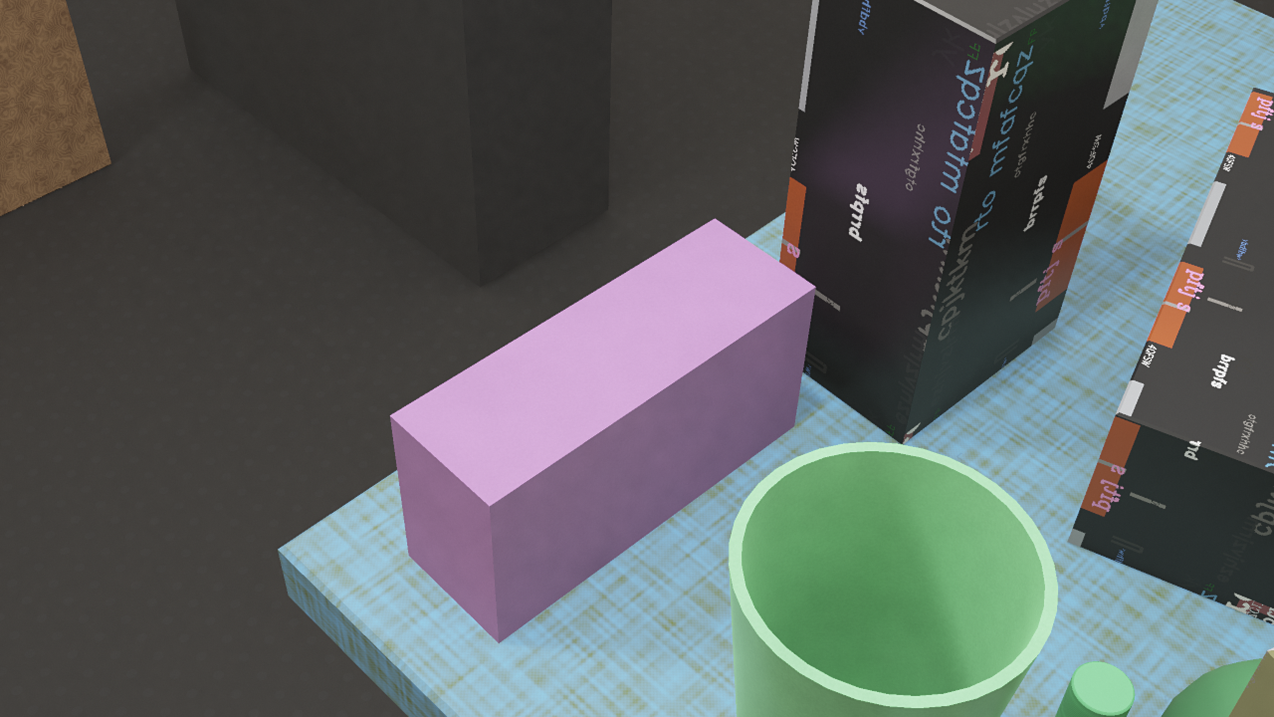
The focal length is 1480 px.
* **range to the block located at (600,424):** 17.2in
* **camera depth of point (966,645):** 15.4in
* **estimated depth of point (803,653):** 16.5in
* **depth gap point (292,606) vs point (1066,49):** 37.9in
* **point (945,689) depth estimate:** 16.0in
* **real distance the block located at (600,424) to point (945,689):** 4.8in
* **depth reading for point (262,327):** 65.7in
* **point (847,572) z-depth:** 15.8in
